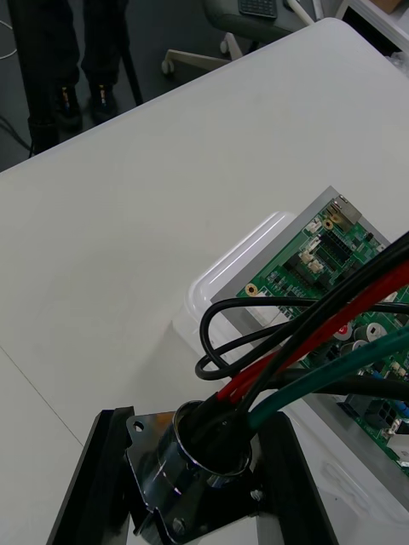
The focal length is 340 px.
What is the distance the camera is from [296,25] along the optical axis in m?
1.066

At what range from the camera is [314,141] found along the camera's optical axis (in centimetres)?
52.4

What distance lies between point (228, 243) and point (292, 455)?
342mm

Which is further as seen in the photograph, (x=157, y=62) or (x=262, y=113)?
(x=157, y=62)

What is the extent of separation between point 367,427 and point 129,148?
394 millimetres

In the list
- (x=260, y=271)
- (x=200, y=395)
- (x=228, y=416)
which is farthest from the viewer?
(x=200, y=395)

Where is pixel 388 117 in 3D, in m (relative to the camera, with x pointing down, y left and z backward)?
(-0.281, -0.340, -0.601)

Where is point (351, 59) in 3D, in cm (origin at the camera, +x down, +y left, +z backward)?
(-41.1, -29.0, -64.0)

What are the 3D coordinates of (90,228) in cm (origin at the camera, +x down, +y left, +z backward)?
(-4.8, 12.5, -37.7)

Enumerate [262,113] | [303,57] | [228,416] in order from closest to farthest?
[228,416]
[262,113]
[303,57]

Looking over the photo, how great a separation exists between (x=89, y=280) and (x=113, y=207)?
0.313ft

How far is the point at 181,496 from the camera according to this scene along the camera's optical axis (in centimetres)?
8.6

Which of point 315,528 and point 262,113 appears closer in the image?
point 315,528

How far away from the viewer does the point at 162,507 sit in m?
0.084

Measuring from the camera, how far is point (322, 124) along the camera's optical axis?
54.4 centimetres

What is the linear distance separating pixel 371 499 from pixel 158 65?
1.668m

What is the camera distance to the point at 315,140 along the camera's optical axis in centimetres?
52.5

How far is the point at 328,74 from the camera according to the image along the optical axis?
23.65 inches

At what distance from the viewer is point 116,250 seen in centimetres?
37.5

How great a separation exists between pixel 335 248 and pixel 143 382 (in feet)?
0.712

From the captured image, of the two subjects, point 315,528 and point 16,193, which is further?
point 16,193

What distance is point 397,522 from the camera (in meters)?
0.240

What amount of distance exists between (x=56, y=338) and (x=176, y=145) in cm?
29.0
